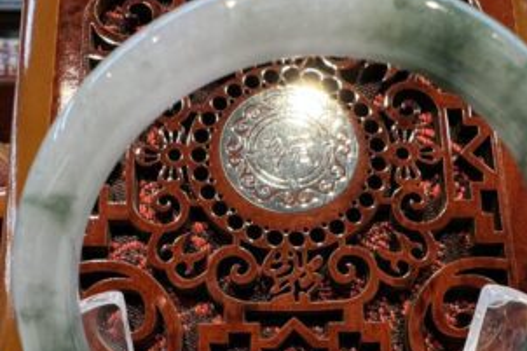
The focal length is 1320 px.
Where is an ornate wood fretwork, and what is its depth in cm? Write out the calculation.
Position in the image: (302, 257)
Edge pixels: (100, 198), (508, 247)
Size in pixels = sqrt((508 - 100)**2 + (247 - 198)**2) = 411 px
Real size ~ 6.7 cm
Distance = focal length * real size / size in pixels = 1320 * 6.7 / 411 = 21.5 cm
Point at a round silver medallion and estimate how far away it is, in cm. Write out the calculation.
Position in the image: (288, 149)
Edge pixels: (220, 151), (356, 147)
Size in pixels = sqrt((356 - 220)**2 + (151 - 147)**2) = 136 px
Real size ~ 2.2 cm
Distance = focal length * real size / size in pixels = 1320 * 2.2 / 136 = 21.4 cm
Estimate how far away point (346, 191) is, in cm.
21.6
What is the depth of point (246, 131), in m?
0.21
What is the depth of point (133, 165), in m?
0.22
